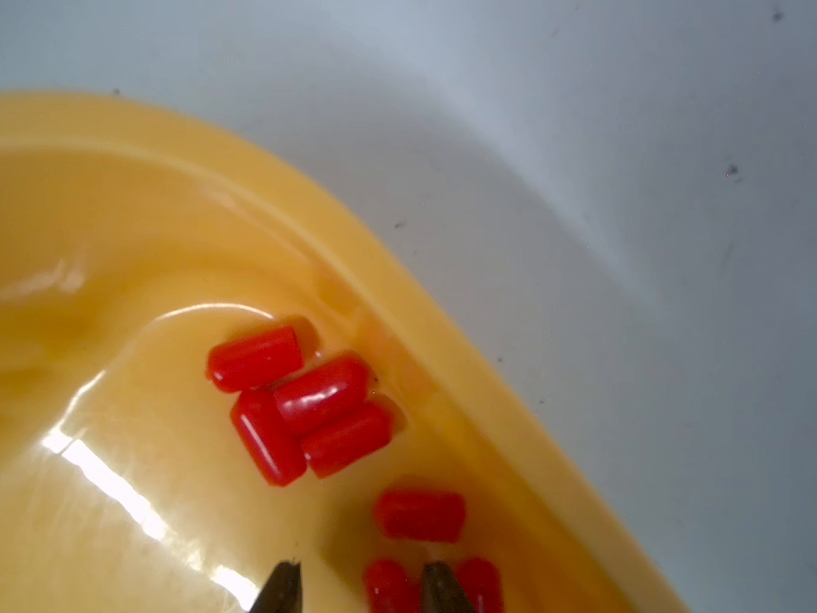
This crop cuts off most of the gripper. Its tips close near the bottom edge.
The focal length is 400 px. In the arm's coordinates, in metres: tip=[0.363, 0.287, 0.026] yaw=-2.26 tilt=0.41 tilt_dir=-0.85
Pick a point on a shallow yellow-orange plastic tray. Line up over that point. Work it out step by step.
Shallow yellow-orange plastic tray: at (101, 526)
Spot straight below the gripper: (351, 559)
Gap right in the image ≈ -0.064 m
Gap up in the image ≈ 0.010 m
Image right, in the arm's axes = (cos(yaw), sin(yaw)) = (cos(-2.26), sin(-2.26)) = (-0.636, -0.772)
Image up, in the arm's axes = (-sin(yaw), cos(yaw)) = (0.772, -0.636)
Move = gap right × image right + gap up × image up = -0.064 × (-0.636, -0.772) + 0.010 × (0.772, -0.636) = (0.048, 0.043) m
Goal = tip + move = (0.363, 0.287) + (0.048, 0.043) = (0.411, 0.330) m
Length of the move = √(0.048² + 0.043²) = 0.064 m
Lined up before the move (within 0.02 m)? 0.064 ≥ 0.02, so no
